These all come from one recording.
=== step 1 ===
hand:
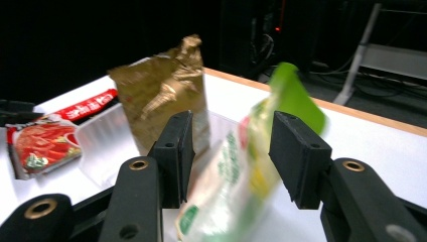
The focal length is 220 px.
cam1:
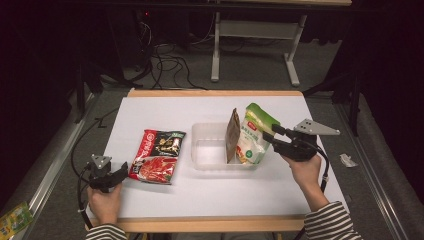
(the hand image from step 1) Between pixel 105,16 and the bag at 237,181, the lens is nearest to the bag at 237,181.
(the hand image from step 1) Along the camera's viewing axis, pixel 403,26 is 1.317 meters out.
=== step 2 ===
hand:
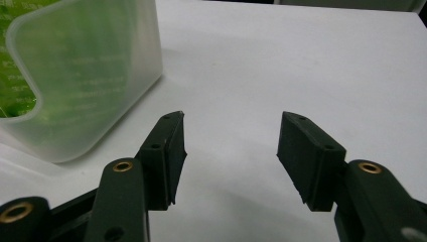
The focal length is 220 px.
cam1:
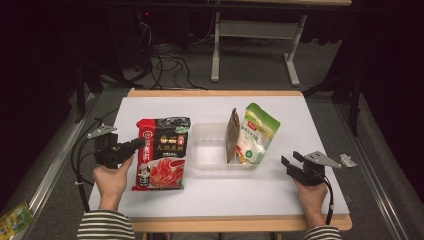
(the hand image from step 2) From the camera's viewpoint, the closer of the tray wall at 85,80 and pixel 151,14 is the tray wall at 85,80.
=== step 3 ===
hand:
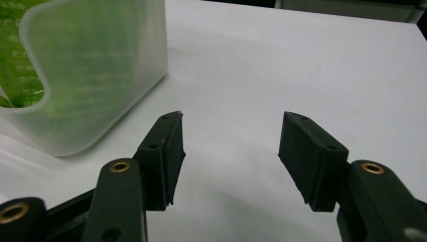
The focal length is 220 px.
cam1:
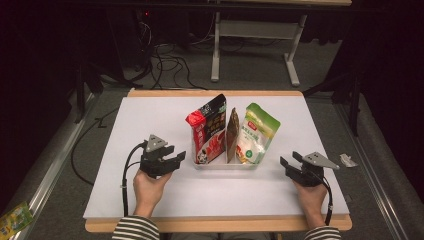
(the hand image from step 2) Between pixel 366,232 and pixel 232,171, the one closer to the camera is pixel 366,232.
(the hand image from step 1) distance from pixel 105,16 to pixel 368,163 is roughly 1.242 meters
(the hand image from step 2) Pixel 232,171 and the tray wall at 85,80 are 0.106 meters apart.
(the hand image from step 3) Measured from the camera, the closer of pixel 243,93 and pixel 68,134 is pixel 68,134.
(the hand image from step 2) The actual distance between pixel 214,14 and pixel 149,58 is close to 0.193 meters.
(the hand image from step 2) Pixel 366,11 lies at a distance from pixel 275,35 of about 0.157 meters.
